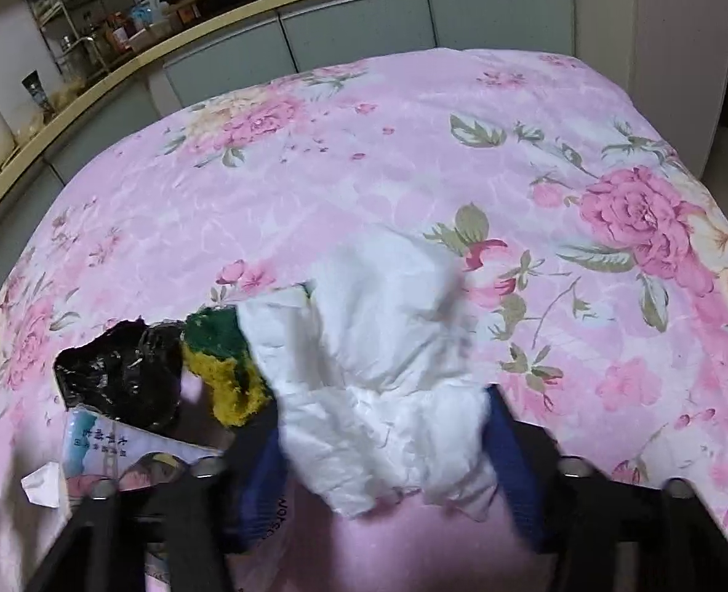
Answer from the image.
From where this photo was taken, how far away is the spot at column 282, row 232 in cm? The spot at column 282, row 232 sits 19.5 centimetres from the camera.
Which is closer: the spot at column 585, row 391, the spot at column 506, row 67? Of the two, the spot at column 585, row 391 and the spot at column 506, row 67, the one nearest the camera is the spot at column 585, row 391.
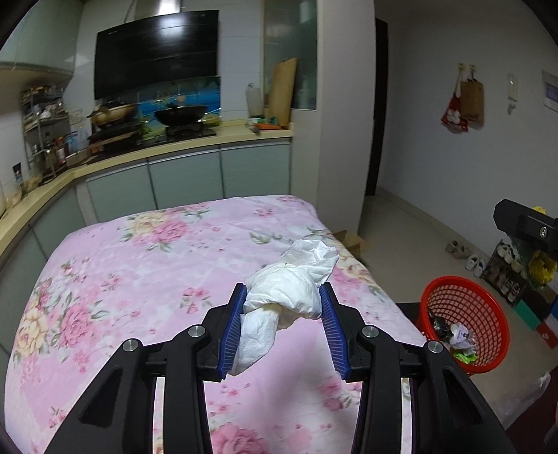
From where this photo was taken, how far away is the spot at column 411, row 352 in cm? The spot at column 411, row 352 sits 6.3 centimetres from the camera.
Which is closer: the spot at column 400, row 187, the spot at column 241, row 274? Of the two, the spot at column 400, row 187 and the spot at column 241, row 274, the one nearest the camera is the spot at column 241, row 274.
